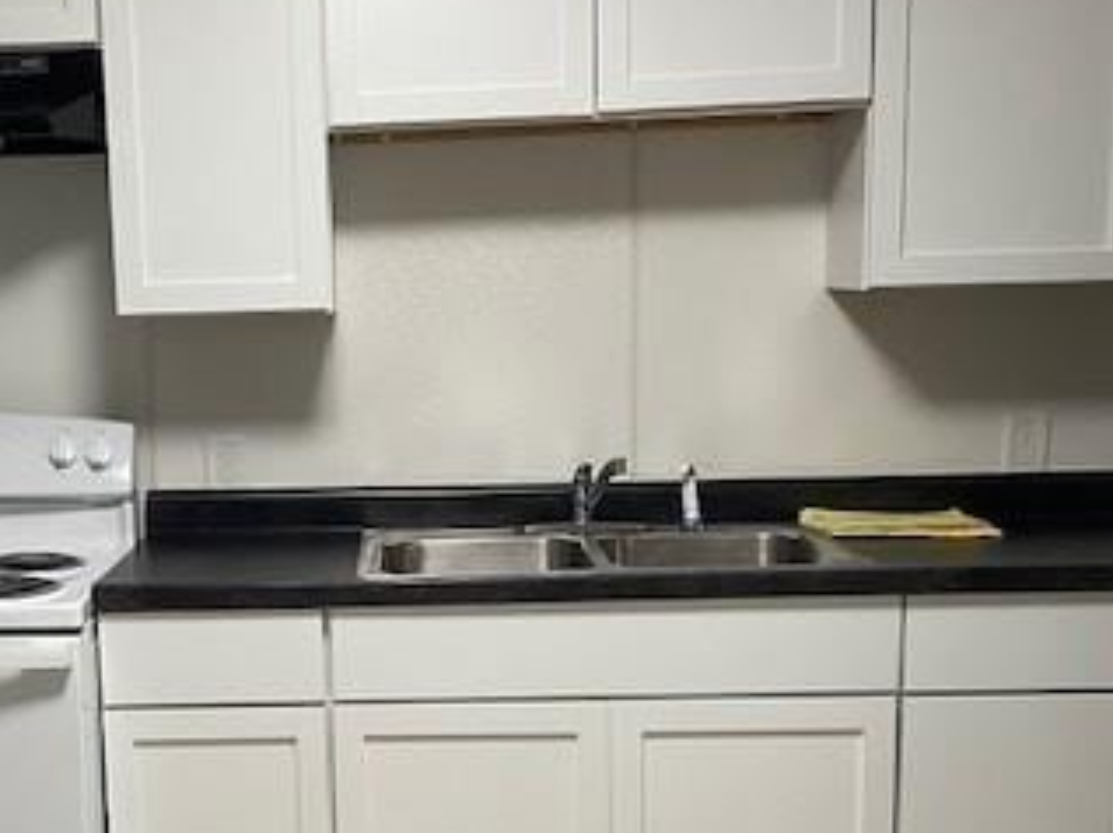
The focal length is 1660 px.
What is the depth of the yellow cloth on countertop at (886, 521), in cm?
292.2
